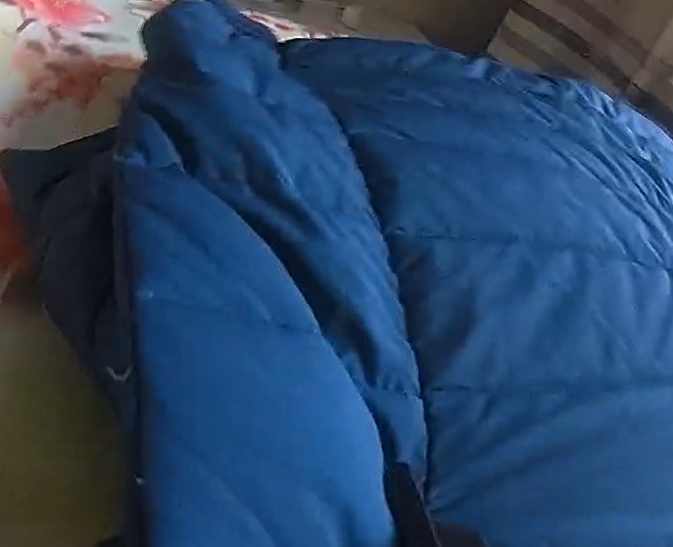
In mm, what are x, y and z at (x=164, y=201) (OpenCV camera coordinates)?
(-39, -17, 135)

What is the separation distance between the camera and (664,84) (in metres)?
0.792

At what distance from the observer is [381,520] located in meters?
0.099

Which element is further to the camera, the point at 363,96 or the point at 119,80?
the point at 119,80

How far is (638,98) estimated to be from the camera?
0.832 meters

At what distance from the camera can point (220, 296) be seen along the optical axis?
4.72 inches

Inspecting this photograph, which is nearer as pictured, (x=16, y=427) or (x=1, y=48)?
(x=16, y=427)

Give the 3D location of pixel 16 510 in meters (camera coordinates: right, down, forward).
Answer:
(-0.082, 0.059, 0.131)

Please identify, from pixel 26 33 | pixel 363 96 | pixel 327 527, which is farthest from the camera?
pixel 26 33

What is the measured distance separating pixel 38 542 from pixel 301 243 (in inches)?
3.95

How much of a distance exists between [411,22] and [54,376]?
1.214m

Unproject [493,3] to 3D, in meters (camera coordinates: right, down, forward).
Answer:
(0.350, -0.599, 1.215)

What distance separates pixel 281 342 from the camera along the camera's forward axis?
0.385ft

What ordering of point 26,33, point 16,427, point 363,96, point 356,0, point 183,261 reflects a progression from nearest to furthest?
1. point 183,261
2. point 16,427
3. point 363,96
4. point 26,33
5. point 356,0

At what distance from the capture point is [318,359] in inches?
4.72

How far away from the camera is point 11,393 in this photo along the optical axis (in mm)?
155

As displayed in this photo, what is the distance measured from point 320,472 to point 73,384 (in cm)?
10.0

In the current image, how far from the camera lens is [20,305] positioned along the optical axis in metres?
0.178

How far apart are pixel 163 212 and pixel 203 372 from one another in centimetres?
4.4

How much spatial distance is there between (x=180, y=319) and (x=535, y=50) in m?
1.021

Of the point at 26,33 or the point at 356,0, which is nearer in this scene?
the point at 26,33

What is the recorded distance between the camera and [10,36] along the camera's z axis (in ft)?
0.929

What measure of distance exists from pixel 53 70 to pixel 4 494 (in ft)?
0.786
